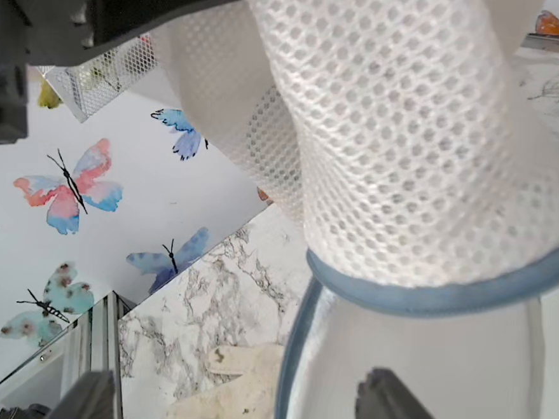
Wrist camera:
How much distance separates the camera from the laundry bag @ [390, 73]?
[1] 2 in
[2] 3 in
[2]
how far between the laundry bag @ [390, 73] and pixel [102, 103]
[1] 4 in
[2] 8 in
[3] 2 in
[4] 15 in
[4]
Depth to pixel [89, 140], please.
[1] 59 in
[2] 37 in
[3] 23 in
[3]
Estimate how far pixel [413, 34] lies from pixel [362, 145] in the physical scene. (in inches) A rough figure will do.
1 in
